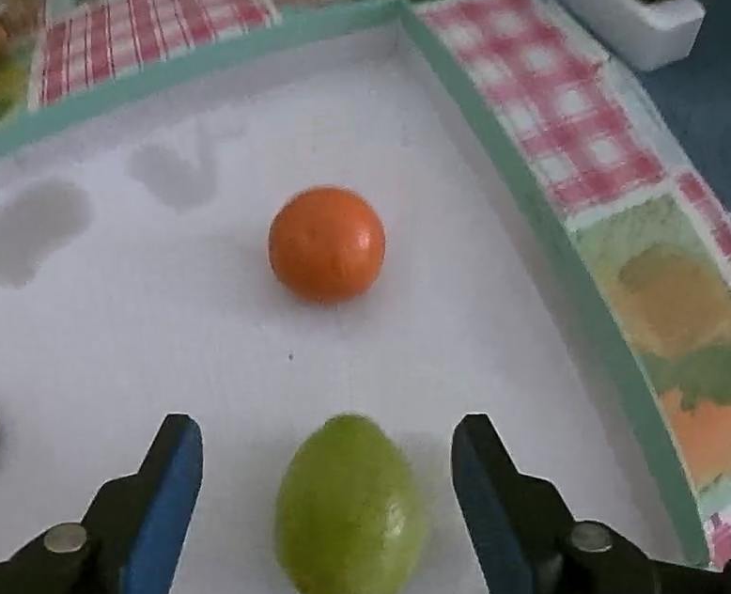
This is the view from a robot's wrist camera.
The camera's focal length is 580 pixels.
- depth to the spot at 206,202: 20.4 centimeters
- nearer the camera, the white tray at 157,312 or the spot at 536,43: The white tray at 157,312
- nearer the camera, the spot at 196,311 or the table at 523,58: The spot at 196,311
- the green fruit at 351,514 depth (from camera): 12.6 centimeters
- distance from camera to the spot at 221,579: 15.1 centimeters
